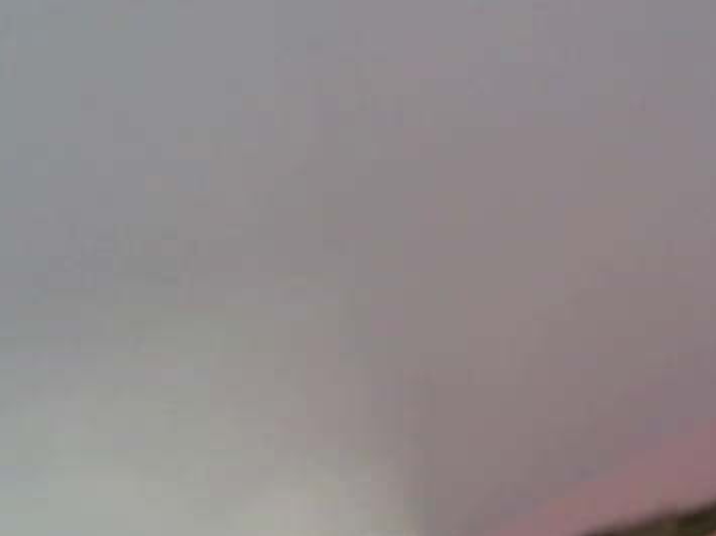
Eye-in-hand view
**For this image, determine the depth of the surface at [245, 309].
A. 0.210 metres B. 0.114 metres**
A. 0.210 metres

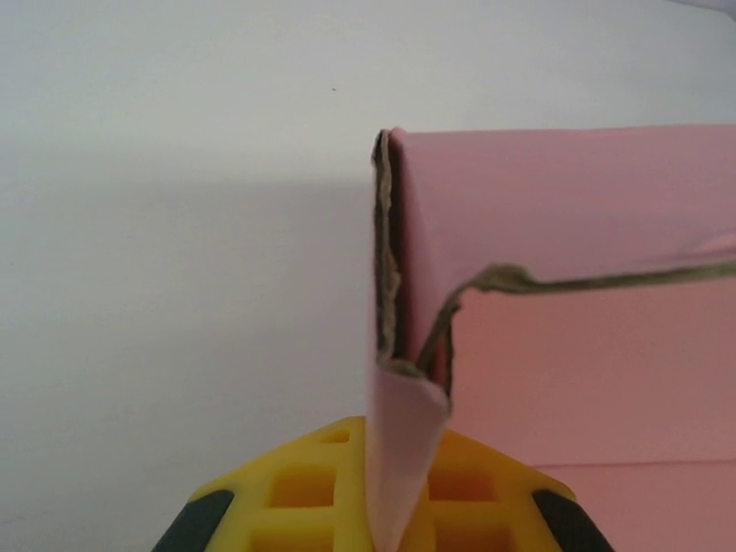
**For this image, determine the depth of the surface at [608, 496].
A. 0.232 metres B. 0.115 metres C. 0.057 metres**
B. 0.115 metres

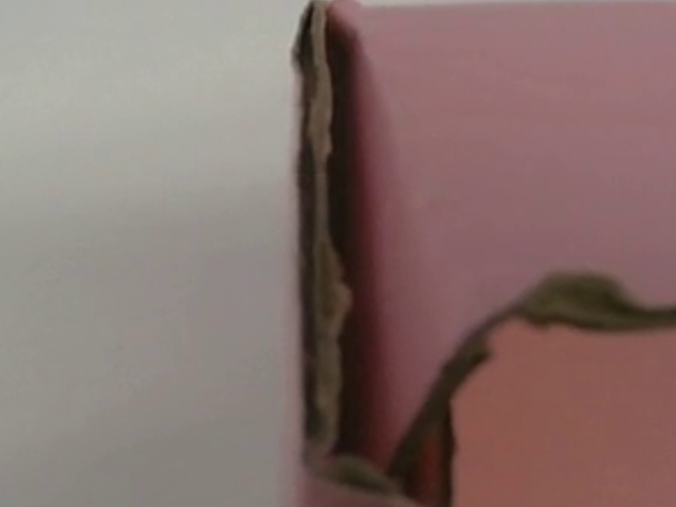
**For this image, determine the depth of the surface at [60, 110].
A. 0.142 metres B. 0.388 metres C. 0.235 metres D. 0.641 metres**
C. 0.235 metres

